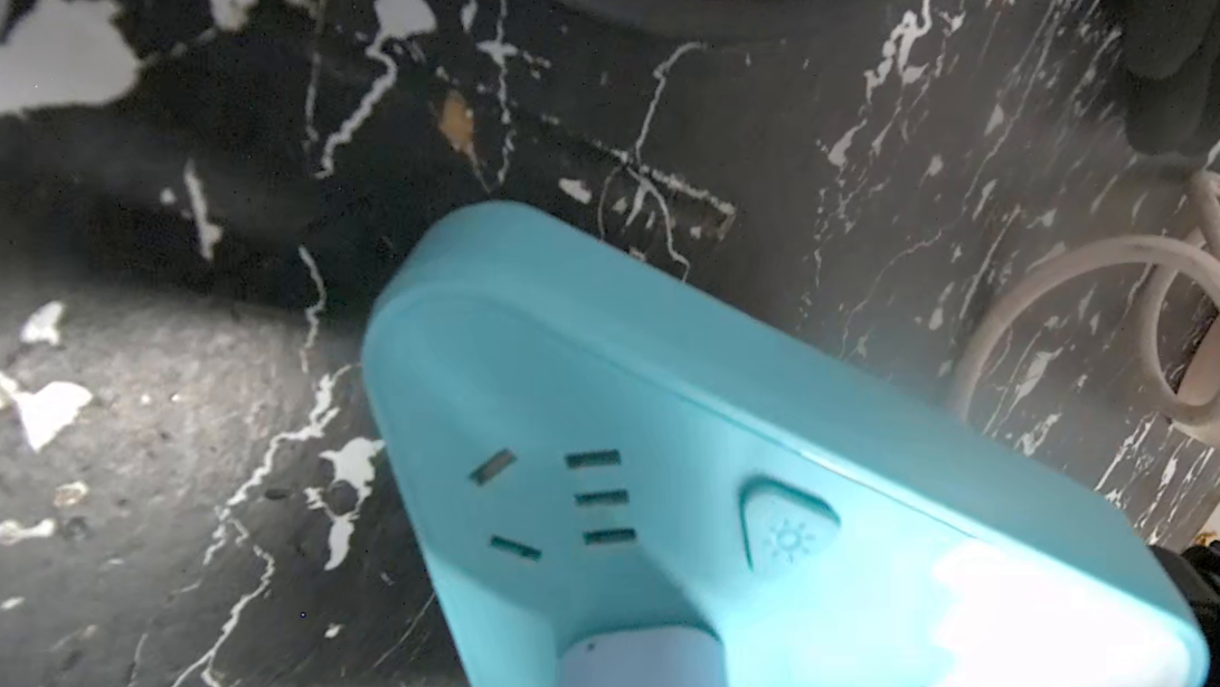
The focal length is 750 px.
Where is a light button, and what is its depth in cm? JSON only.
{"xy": [788, 530], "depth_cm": 10.2}
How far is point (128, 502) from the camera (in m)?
0.113
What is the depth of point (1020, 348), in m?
0.254
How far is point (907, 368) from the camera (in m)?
0.218
